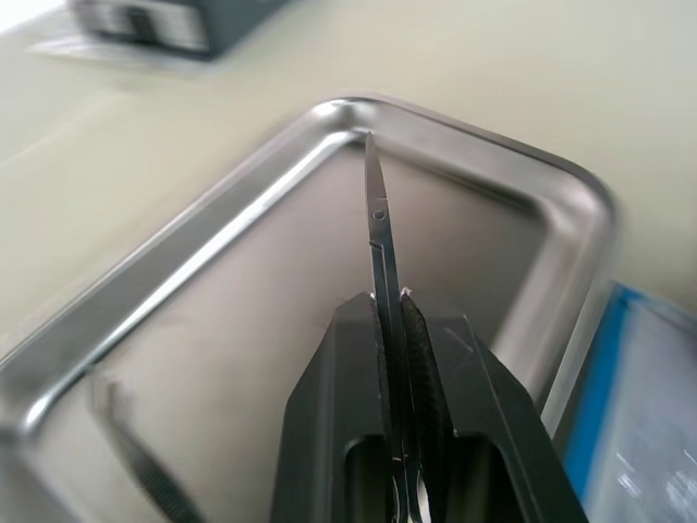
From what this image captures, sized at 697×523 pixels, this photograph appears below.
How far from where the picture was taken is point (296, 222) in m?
0.265

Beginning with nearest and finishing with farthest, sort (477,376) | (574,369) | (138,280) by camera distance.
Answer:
(477,376), (574,369), (138,280)

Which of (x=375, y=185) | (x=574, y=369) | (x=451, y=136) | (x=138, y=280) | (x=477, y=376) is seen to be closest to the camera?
(x=477, y=376)

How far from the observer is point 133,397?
0.199 metres

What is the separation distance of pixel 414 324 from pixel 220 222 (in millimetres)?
202

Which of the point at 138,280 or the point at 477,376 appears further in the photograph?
the point at 138,280

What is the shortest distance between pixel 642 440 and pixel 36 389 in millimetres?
269

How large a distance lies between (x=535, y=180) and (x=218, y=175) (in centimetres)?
20.4

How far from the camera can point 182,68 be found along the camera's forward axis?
40.6cm

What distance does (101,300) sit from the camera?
0.733ft

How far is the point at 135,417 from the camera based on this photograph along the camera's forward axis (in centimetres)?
19.4

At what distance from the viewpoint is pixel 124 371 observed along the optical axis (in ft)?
0.675

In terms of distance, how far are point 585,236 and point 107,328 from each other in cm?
25.9

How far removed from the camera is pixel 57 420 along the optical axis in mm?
184

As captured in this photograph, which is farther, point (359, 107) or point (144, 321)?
point (359, 107)

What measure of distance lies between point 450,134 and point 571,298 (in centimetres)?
13.2

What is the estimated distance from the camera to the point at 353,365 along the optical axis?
0.066 m

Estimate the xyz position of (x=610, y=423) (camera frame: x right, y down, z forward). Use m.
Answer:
(0.113, 0.070, 0.183)

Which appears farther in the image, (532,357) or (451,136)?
(451,136)

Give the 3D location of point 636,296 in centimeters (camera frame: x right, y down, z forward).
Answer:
(14.7, 1.9, 21.8)

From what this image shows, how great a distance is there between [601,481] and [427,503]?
0.146 m

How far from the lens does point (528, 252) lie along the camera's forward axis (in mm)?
245

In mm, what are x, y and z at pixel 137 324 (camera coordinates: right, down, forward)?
(-105, 32, 213)
